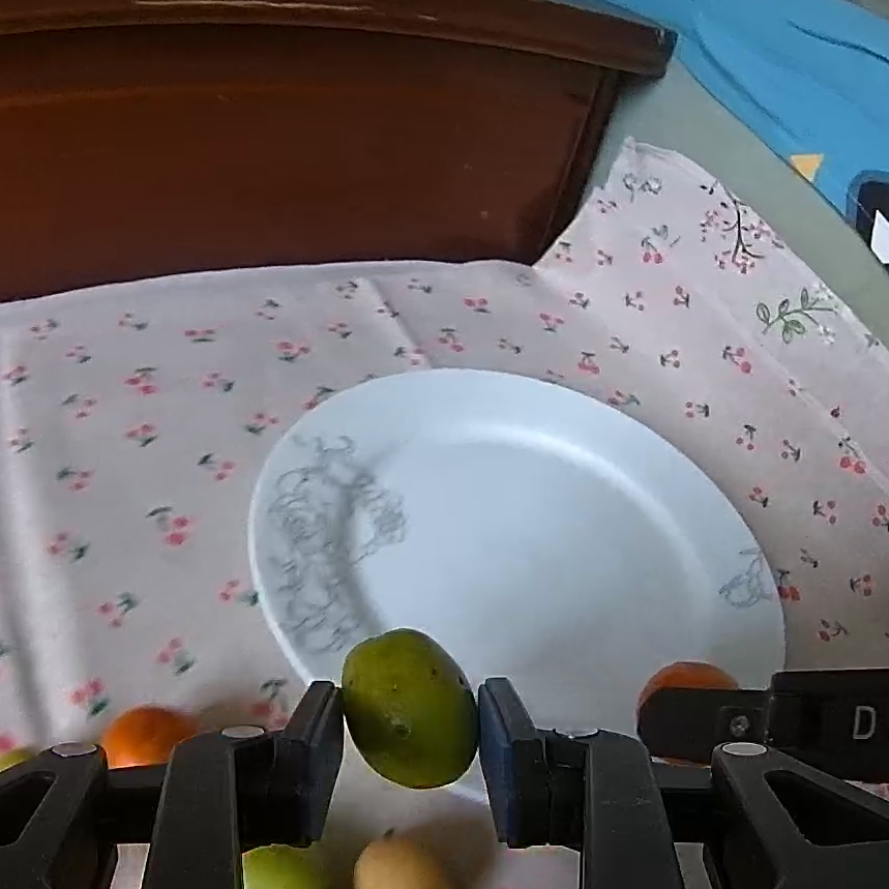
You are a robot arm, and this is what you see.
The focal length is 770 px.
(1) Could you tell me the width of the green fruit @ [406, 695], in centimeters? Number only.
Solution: 2.4
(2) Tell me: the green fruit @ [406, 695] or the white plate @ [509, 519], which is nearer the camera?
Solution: green fruit
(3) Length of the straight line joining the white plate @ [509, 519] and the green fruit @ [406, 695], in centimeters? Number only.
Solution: 17.1
